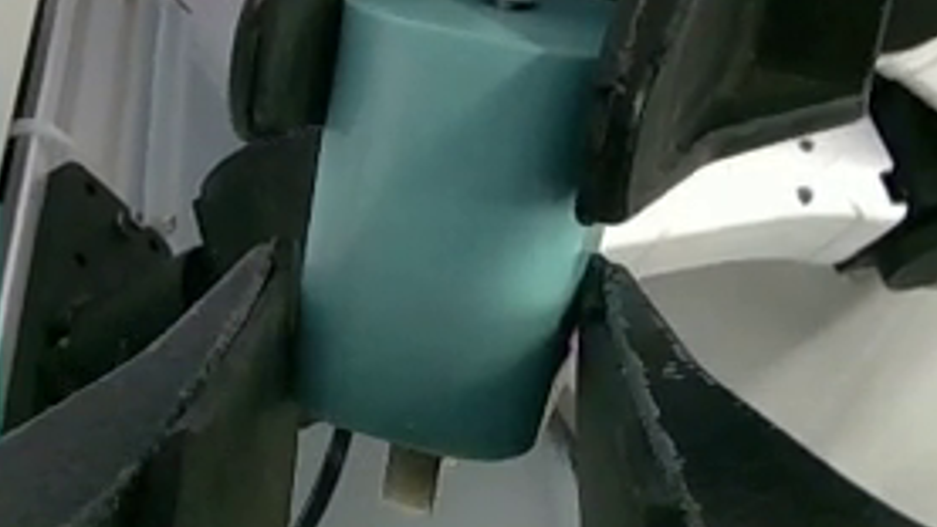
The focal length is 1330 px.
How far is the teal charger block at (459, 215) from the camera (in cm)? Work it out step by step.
True size ≈ 2.6 cm
Opposite edges: (316, 193), (594, 236)
Size in pixels = √((594 - 316)² + (236 - 193)²) = 281 px
Depth = focal length × true size / size in pixels = 1330 × 2.6 / 281 = 12.3 cm
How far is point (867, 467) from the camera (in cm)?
127.4
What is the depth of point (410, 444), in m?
0.13
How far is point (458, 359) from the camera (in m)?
0.12
